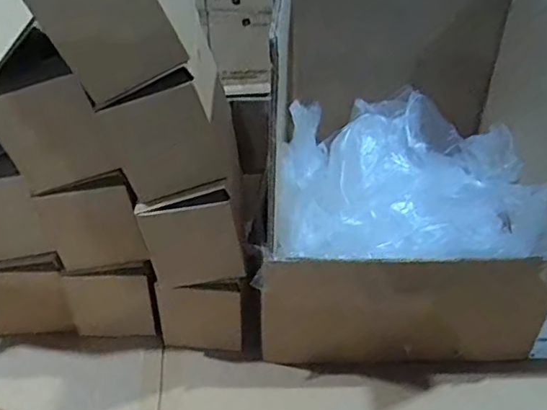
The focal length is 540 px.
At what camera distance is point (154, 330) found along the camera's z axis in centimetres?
61.2

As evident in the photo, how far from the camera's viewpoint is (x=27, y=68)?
1.509ft

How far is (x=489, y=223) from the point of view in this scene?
577mm

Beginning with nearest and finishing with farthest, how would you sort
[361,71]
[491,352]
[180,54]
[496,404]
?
1. [180,54]
2. [496,404]
3. [491,352]
4. [361,71]

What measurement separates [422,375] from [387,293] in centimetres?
10.7

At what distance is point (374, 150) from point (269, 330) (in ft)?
0.748

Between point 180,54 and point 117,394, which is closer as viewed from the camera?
point 180,54

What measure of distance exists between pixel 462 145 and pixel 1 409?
619 millimetres

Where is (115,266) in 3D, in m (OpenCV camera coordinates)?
(-0.166, 0.066, 0.574)

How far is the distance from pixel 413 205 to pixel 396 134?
0.508 ft

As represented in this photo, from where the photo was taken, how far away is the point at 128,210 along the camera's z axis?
0.532 meters

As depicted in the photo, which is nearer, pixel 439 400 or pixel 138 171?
pixel 138 171

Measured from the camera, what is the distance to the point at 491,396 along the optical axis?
22.06 inches

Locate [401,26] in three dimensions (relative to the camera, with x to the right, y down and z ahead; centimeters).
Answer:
(15.8, -21.8, 69.1)

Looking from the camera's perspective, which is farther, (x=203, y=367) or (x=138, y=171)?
(x=203, y=367)

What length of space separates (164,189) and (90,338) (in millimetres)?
229

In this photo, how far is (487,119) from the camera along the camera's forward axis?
0.725 metres

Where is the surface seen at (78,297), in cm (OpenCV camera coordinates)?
(-21.2, 10.1, 59.2)

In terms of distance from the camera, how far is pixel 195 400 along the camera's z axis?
1.789 feet

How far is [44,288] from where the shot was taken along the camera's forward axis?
0.586 m

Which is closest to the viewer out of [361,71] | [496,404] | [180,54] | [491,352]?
[180,54]

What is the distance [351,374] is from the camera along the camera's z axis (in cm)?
58.6

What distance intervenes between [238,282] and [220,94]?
0.230m
